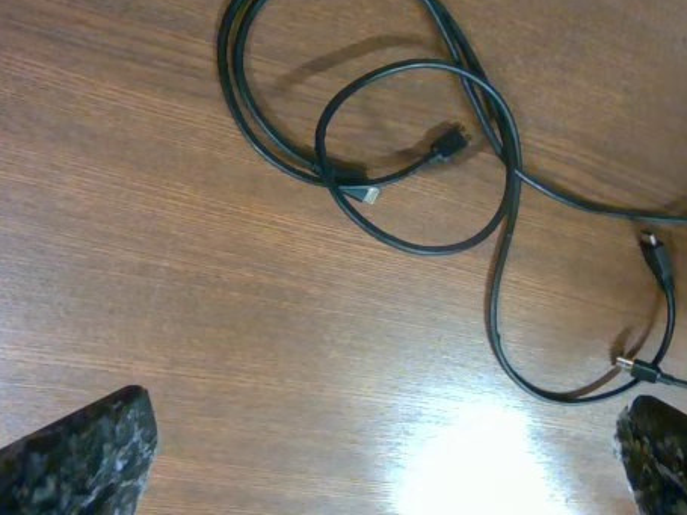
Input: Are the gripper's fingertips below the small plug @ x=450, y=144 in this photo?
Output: Yes.
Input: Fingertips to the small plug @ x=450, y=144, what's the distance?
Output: Straight-line range from the fingertips to the small plug @ x=450, y=144: 25.6 centimetres.
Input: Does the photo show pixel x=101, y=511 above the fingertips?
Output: No.
